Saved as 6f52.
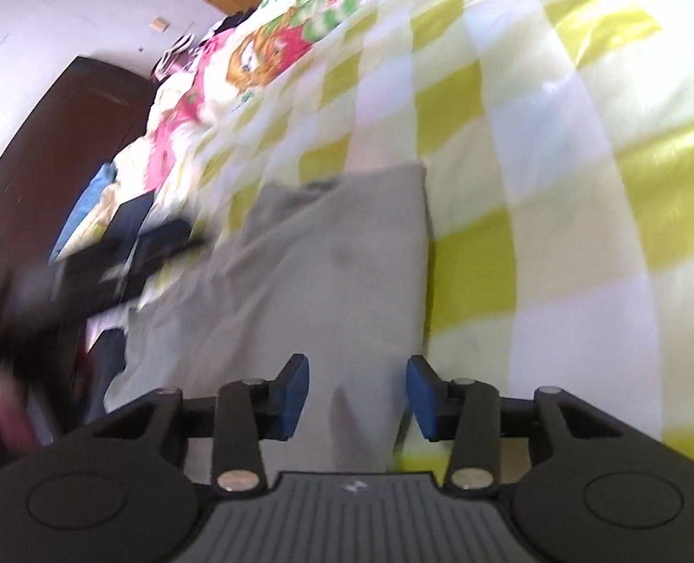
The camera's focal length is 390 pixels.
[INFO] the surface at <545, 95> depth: 15.2 centimeters
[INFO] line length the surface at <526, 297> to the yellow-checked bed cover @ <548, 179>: 5.0 centimeters
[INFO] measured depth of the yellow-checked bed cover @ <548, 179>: 13.9 centimeters
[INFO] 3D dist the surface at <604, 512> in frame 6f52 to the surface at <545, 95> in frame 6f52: 17.1 centimeters
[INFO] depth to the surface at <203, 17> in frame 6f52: 183.2 centimeters
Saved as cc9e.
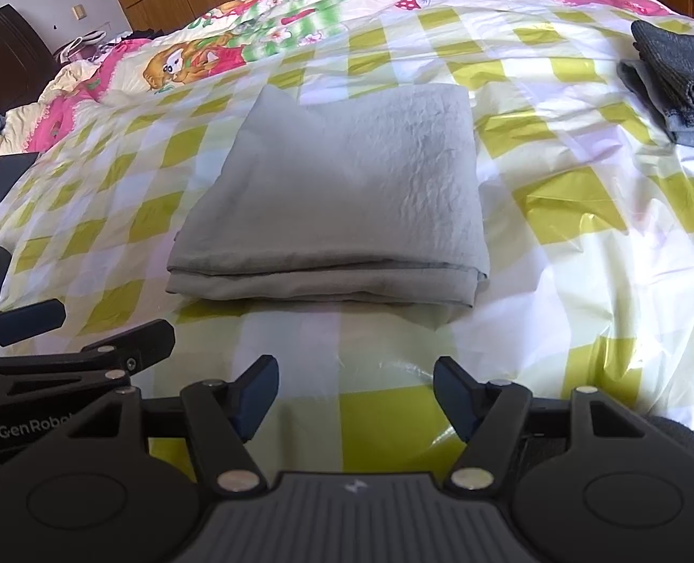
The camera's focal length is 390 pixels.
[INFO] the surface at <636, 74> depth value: 27.8 centimeters
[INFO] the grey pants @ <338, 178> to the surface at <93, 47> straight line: 178.4 centimeters
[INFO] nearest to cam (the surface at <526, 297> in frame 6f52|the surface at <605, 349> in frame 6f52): the surface at <605, 349> in frame 6f52
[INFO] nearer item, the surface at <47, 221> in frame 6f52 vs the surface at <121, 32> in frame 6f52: the surface at <47, 221> in frame 6f52
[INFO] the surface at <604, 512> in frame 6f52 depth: 4.2 centimeters
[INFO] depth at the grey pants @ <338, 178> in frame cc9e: 27.9 centimeters
